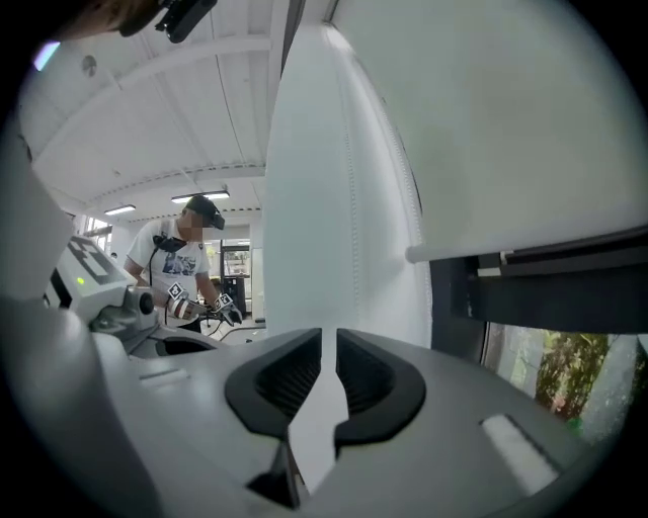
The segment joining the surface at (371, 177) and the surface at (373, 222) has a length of 67 mm.
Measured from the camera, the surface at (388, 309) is 173 mm away.
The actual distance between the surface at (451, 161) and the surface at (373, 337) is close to 188 mm.
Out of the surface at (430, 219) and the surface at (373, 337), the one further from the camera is the surface at (430, 219).
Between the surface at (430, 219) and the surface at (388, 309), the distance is 120 mm.
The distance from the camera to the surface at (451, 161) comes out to 120 mm.
